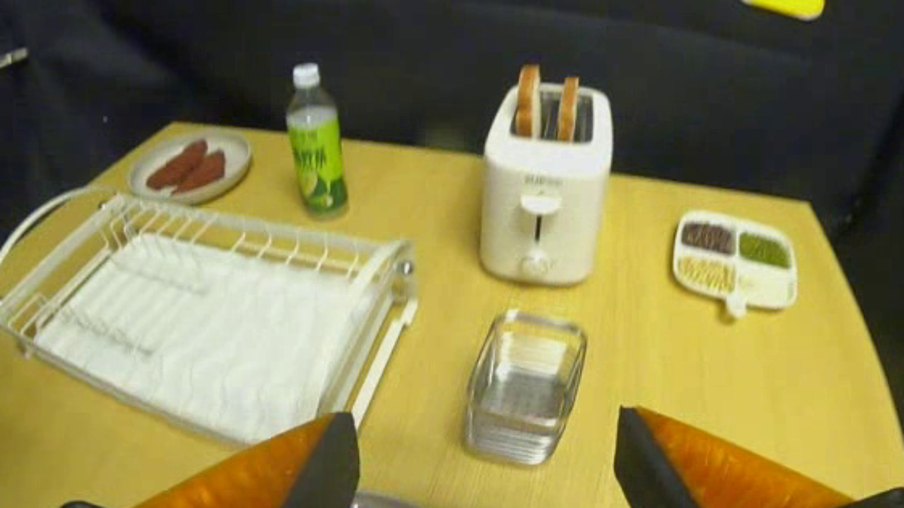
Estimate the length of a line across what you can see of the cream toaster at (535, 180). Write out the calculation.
Actual size ≈ 11.4 cm
Endpoints: (486, 178), (606, 184)
Size in the image = √((606 − 486)² + (184 − 178)²) = 120 px
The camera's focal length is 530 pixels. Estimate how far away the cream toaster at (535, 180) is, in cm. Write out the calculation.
Depth = focal length × actual size / size in the image = 530 × 11.4 / 120 = 50.4 cm
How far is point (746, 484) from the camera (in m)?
0.092
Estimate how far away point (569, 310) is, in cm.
53.6
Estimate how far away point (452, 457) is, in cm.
38.4
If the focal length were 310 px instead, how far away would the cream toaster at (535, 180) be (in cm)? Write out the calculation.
Depth = focal length × actual size / size in the image = 310 × 11.4 / 120 = 29.4 cm
